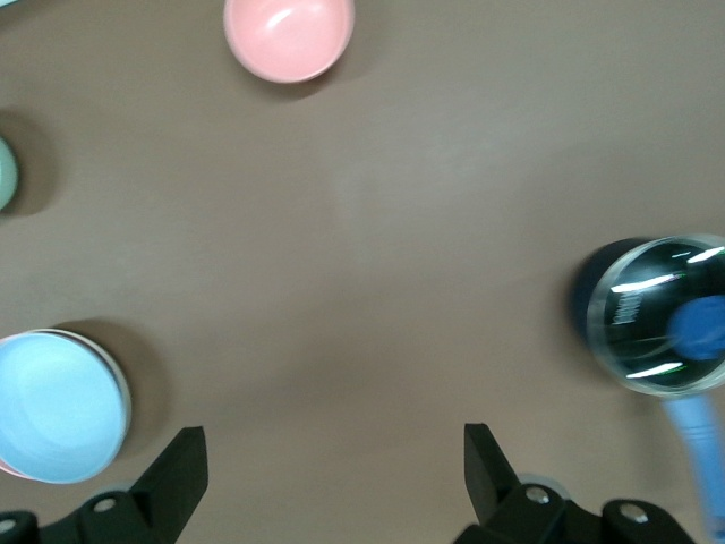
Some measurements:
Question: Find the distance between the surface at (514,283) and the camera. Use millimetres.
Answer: Close to 553 mm.

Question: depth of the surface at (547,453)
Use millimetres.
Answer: Its depth is about 575 mm.

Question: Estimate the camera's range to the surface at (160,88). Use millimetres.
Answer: Roughly 535 mm from the viewpoint.

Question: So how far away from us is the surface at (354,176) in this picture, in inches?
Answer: Around 21.3 in.

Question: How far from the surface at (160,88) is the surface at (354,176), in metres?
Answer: It's about 0.262 m.

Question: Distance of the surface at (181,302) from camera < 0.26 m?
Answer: No.

